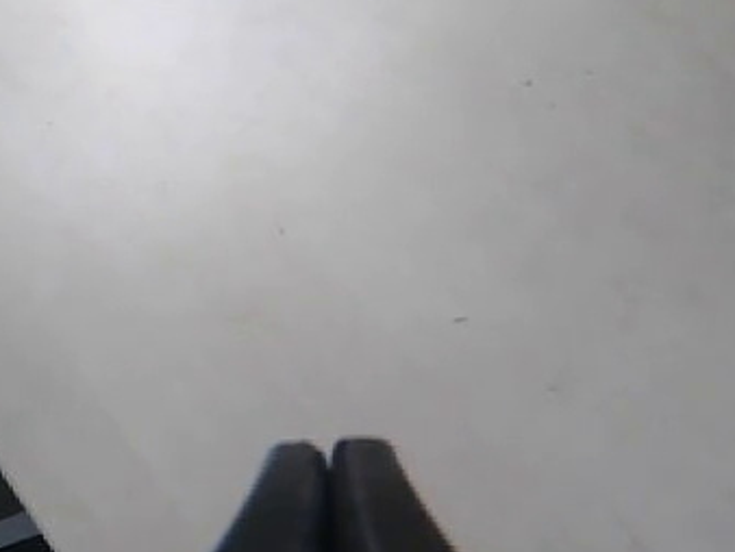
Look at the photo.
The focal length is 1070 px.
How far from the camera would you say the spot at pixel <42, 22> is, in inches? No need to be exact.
The camera is 18in from the spot at pixel <42, 22>.
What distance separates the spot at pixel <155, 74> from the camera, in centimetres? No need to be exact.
It's about 44cm away.
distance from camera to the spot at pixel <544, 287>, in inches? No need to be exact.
I'd say 15in.
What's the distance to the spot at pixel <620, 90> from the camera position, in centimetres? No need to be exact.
It's roughly 40cm from the lens.
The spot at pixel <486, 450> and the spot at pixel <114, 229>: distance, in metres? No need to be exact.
I get 0.17m.
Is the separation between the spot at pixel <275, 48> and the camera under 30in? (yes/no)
Yes
